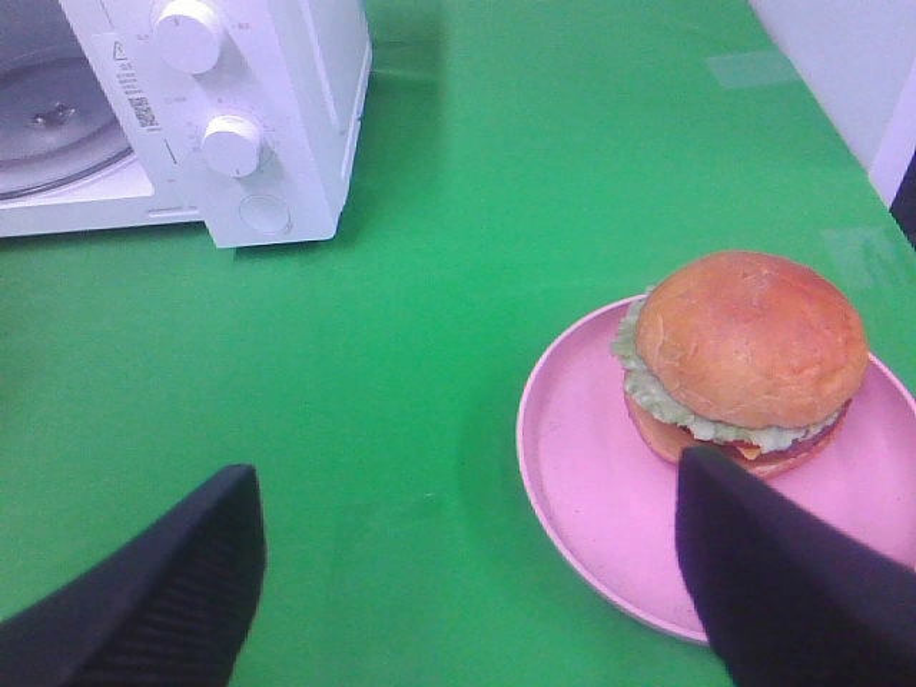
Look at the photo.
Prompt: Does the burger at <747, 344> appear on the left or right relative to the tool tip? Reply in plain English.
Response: Looks like right.

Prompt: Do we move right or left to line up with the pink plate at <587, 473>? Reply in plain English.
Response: I'm going with right.

